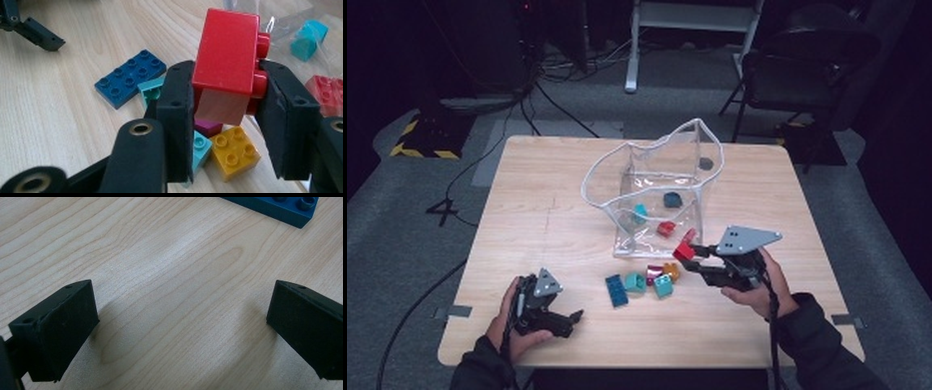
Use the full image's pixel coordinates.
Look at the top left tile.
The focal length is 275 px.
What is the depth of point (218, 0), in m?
0.360
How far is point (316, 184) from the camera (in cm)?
7.3
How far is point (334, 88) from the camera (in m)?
0.253
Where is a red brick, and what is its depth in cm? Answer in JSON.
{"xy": [225, 51], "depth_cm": 9.6}
